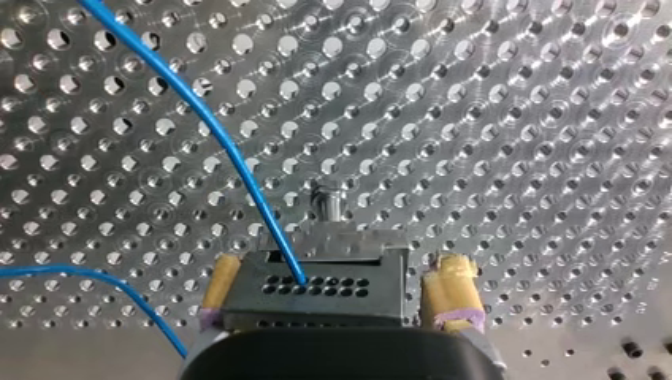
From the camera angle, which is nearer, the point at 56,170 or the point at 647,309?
the point at 56,170

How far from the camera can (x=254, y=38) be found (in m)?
0.212

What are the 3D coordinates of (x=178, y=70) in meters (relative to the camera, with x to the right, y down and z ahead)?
(-0.073, -0.060, 0.218)

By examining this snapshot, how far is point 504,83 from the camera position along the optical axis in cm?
22.6

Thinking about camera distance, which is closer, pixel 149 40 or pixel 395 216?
pixel 149 40

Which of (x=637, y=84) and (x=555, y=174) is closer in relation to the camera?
(x=637, y=84)

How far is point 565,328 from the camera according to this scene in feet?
1.022

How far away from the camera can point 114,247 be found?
0.267 meters

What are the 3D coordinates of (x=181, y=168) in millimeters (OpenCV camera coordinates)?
(-80, -18, 243)

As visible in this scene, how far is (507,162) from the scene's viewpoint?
0.812 feet

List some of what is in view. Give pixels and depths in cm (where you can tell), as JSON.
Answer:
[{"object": "counter", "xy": [515, 119], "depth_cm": 23.6}, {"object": "thin blue cable", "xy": [238, 167]}]

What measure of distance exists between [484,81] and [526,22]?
30mm

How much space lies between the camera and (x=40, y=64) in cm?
21.4

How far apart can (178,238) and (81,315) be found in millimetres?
88

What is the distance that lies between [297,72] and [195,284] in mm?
143

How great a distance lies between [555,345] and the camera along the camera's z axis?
32.0 centimetres

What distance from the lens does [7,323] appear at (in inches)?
11.54

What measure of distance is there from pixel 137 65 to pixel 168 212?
0.256ft
